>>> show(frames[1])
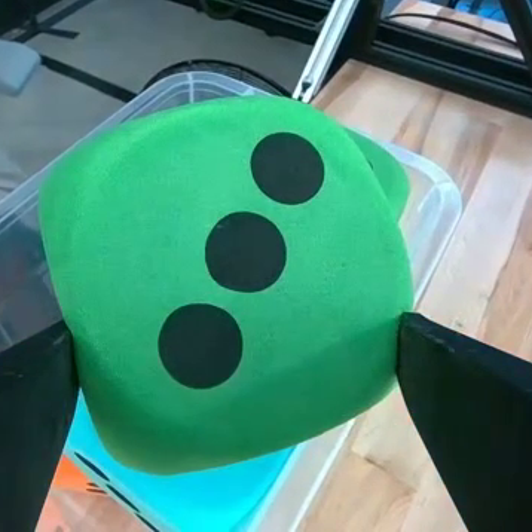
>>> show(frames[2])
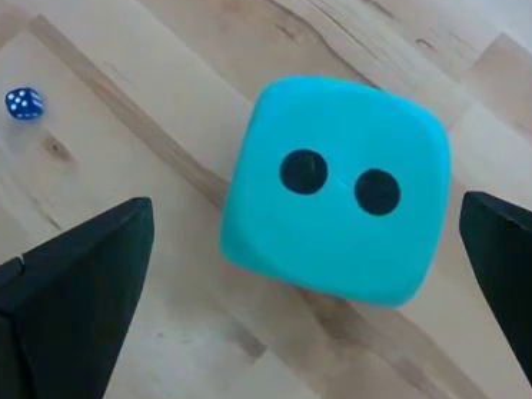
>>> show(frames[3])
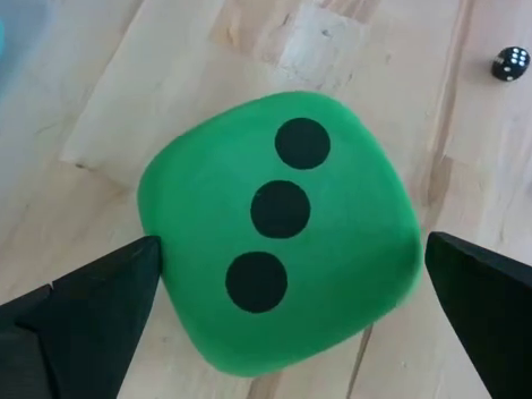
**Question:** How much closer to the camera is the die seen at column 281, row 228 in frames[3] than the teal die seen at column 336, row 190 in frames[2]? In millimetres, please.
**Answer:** 66 mm.

